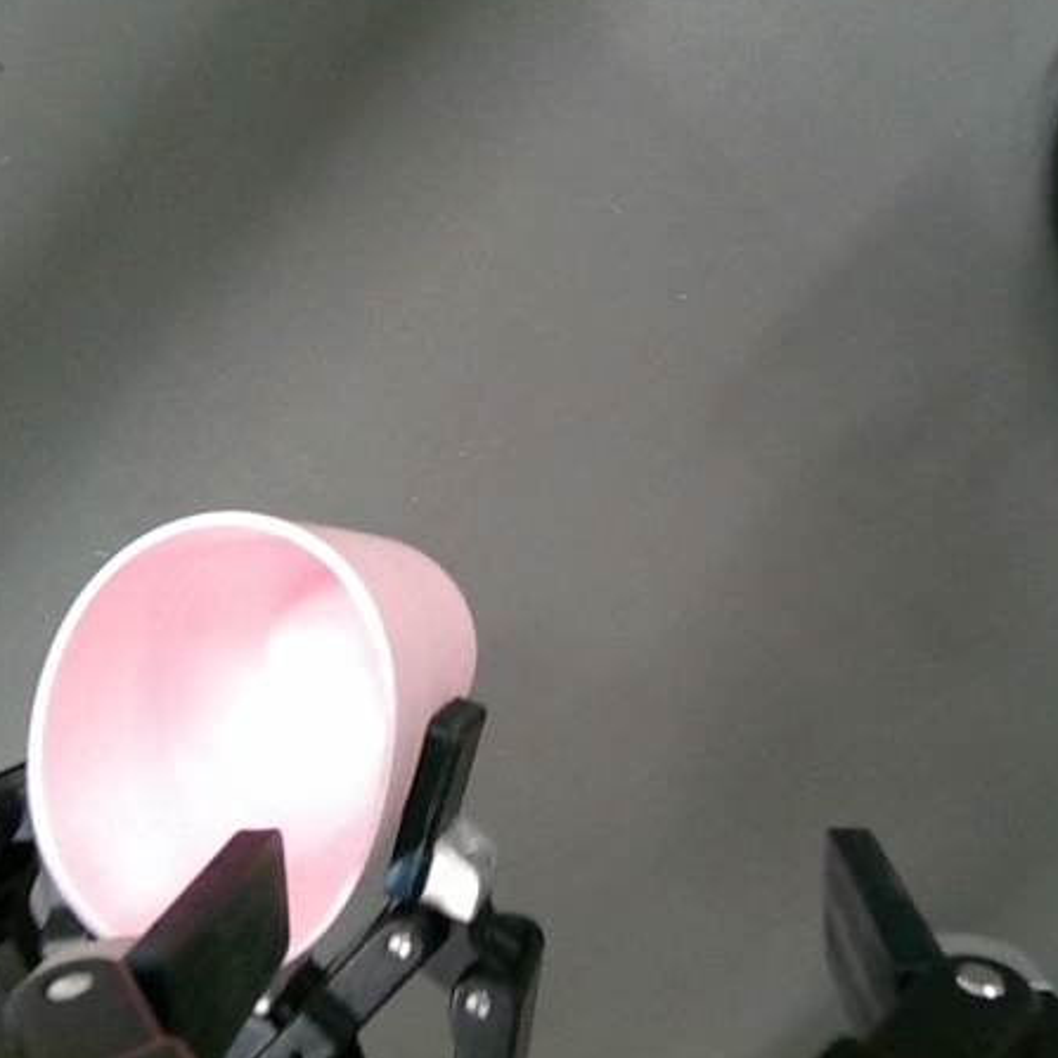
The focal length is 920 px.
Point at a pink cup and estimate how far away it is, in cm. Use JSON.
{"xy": [252, 671], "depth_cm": 23.3}
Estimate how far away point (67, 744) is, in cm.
18.8
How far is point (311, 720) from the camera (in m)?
0.237
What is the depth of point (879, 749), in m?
0.608
